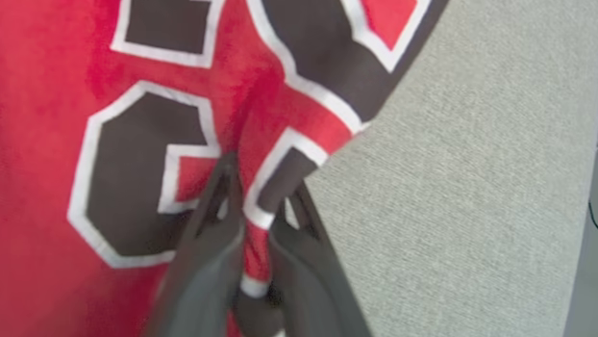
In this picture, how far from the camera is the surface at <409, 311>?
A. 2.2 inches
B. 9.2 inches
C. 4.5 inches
B. 9.2 inches
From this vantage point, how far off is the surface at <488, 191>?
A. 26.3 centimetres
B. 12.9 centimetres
A. 26.3 centimetres
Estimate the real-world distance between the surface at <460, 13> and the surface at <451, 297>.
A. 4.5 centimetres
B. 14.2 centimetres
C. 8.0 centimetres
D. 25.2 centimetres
B. 14.2 centimetres
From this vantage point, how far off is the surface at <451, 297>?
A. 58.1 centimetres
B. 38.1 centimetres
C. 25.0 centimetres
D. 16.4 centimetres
C. 25.0 centimetres
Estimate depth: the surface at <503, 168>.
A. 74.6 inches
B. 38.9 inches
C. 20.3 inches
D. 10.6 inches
D. 10.6 inches
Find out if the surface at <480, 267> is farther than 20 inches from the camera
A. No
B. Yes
A. No
